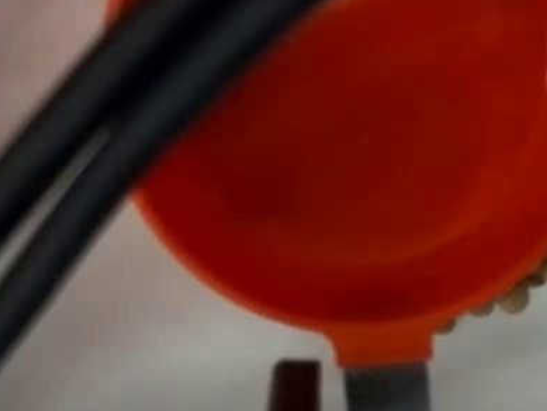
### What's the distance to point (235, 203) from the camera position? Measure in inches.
6.8 in

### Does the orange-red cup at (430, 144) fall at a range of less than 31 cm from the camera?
yes

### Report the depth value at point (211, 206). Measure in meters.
0.171 m

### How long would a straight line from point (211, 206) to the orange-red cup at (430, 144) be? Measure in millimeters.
38 mm

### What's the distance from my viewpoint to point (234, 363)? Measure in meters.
0.183 m

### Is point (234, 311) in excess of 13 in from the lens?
no

